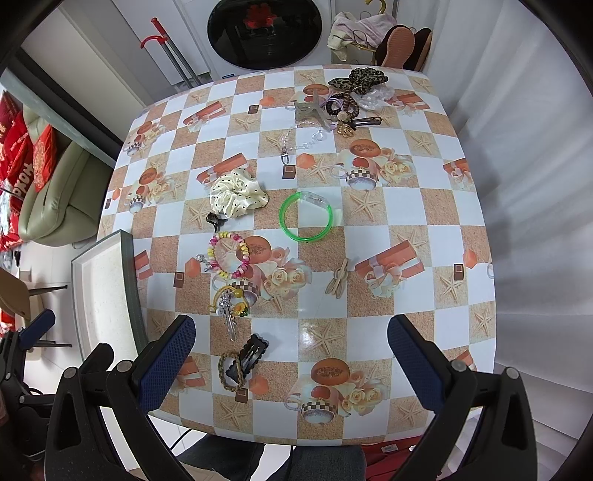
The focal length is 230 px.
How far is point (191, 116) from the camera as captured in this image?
41.3cm

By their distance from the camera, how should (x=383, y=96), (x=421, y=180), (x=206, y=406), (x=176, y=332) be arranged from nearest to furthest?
(x=176, y=332) < (x=206, y=406) < (x=421, y=180) < (x=383, y=96)

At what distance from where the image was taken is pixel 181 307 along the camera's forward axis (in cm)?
33.0

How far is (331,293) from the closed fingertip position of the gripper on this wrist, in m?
0.18

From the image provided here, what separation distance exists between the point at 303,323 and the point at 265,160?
0.27 meters

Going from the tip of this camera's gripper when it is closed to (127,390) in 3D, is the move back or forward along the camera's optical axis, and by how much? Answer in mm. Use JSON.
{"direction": "back", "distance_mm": 77}

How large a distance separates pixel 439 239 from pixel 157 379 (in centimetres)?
37.0

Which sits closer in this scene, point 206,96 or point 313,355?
point 313,355

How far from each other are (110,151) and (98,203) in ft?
1.01

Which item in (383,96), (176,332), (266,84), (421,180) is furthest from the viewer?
(266,84)

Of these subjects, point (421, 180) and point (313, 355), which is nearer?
point (313, 355)

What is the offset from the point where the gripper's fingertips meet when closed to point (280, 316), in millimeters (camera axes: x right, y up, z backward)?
(-15, -52, -178)

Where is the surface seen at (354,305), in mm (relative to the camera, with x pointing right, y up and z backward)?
(87, -71, -297)

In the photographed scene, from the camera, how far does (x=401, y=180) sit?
0.32 metres

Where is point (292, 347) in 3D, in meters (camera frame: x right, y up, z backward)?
(0.003, -0.131, -0.296)

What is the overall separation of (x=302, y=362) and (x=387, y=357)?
0.12 metres

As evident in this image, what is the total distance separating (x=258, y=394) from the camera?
285 mm

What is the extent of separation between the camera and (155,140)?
0.42m

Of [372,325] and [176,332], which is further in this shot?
[372,325]

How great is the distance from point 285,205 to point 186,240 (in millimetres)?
173

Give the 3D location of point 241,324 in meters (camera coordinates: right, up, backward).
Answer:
(-0.070, -0.104, -0.312)

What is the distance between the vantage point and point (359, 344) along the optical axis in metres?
0.28

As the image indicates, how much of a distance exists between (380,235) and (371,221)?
0.96 inches

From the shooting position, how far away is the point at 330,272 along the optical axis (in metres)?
0.31

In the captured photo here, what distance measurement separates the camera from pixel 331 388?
0.904ft

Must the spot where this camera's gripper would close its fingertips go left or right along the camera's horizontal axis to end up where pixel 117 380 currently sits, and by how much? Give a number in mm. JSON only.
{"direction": "left", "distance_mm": 64}

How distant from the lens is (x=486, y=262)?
0.903ft
